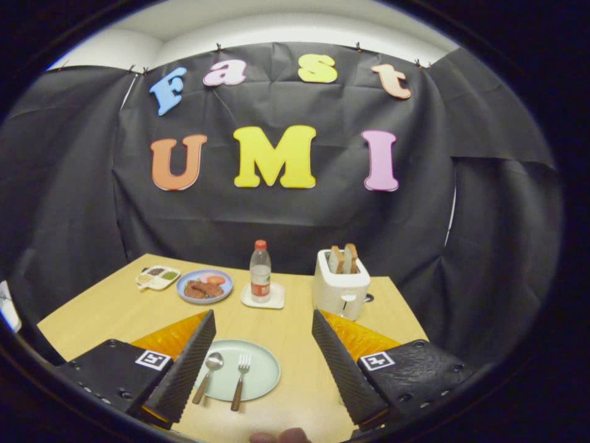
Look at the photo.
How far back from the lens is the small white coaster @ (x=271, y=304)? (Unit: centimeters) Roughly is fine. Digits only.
55
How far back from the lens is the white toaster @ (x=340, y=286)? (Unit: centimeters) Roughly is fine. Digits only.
43
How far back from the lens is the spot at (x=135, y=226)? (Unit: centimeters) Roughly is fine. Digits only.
81
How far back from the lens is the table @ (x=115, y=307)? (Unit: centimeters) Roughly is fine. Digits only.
36
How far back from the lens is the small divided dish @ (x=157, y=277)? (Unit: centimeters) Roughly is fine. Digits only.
58
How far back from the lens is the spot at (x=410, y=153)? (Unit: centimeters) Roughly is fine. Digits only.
72
